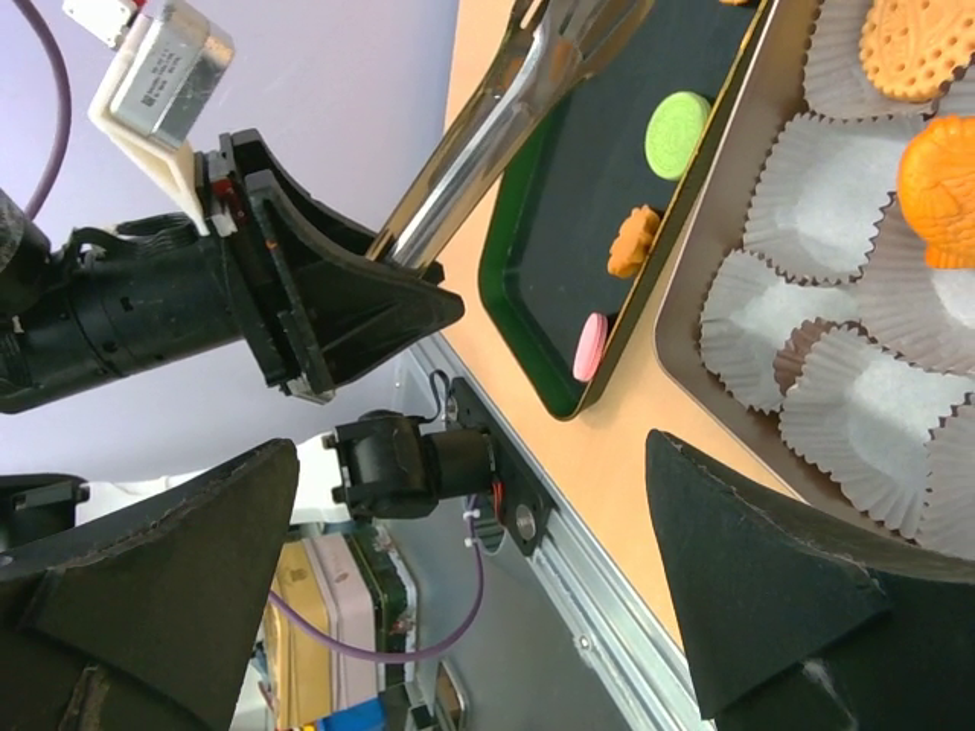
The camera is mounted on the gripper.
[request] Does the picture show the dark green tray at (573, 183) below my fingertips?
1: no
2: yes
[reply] 1
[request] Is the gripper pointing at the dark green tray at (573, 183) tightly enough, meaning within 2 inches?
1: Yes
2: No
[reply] 2
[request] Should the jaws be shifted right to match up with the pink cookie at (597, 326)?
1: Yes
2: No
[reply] 1
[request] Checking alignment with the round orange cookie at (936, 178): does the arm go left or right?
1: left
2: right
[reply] 2
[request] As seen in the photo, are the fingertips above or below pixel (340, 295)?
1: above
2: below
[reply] 2
